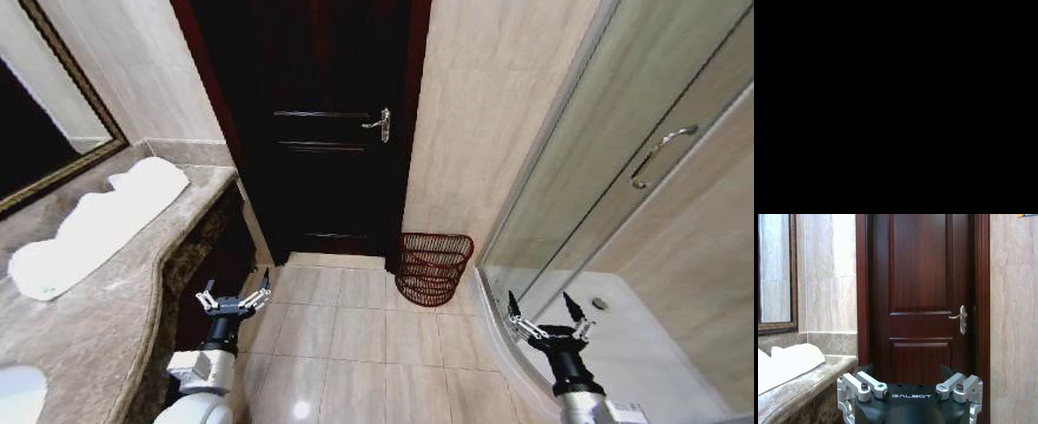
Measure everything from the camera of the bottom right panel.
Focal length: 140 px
What's the difference between how far the spot at (769, 227) is and how far the towel at pixel (784, 365) is from the camera?
A. 38.5 cm B. 184.6 cm C. 84.3 cm
Answer: A
What's the difference between how far the spot at (823, 328) is and how far the spot at (767, 388) is from the camera?
A. 15.5 cm B. 26.9 cm C. 46.4 cm D. 80.2 cm
Answer: C
Find the distance between the spot at (851, 257) and the camera.
A. 96.6 cm B. 57.7 cm
Answer: A
Find the depth of the spot at (1004, 238).
A. 84.2 cm B. 159.7 cm C. 44.4 cm
Answer: A
Depth to the spot at (1025, 242), please.
A. 40.7 cm B. 83.1 cm C. 169.9 cm
Answer: B
